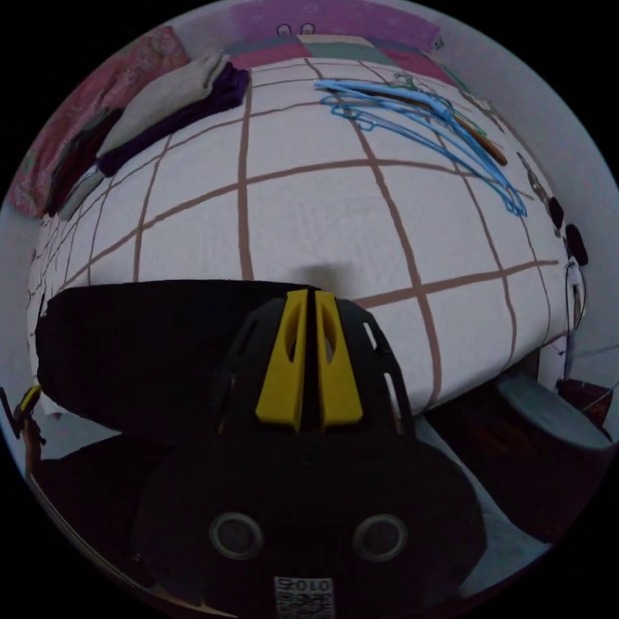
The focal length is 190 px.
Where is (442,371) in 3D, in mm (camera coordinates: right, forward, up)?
(221, 250, -101)

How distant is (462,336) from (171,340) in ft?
1.602

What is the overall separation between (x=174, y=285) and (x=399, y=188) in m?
0.428

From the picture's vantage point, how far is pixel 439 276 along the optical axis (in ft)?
0.846

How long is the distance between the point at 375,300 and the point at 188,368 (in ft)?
0.998

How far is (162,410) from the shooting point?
24.6 centimetres

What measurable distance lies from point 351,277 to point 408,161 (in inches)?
11.92

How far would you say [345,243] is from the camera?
26.5 cm

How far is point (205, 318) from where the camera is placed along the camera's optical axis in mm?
254

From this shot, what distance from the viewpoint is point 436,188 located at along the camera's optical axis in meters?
0.277

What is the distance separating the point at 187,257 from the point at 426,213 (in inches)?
16.69

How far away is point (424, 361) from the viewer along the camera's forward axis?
24.9 cm

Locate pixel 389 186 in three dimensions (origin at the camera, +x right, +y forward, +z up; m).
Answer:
(0.144, 0.276, 0.222)

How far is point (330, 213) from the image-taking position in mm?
271

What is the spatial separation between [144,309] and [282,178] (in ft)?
1.111

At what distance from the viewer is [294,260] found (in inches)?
10.38

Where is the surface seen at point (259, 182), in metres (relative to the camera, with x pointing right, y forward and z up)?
(-0.090, 0.281, 0.227)

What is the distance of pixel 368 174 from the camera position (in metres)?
0.279
